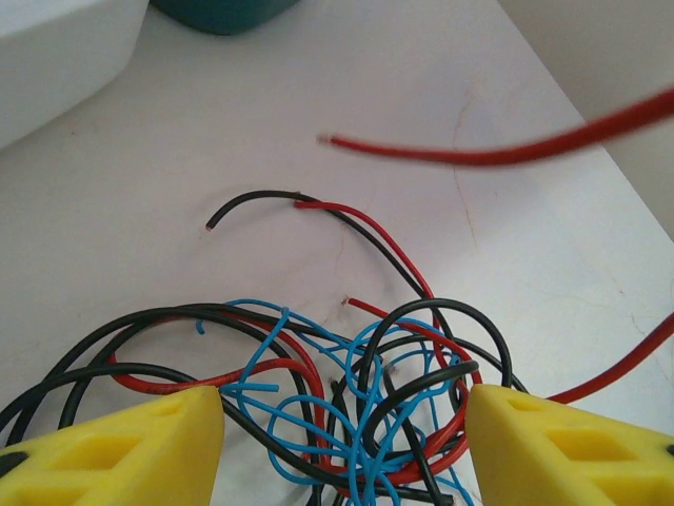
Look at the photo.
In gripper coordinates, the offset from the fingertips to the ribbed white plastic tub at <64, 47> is 3 inches left, 3 inches up and 3 inches forward.
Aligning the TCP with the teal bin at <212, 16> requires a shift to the left.
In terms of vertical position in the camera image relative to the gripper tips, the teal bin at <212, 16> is further up.
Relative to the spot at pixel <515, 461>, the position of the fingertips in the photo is higher.
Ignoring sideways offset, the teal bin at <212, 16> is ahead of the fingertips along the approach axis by 7 inches.
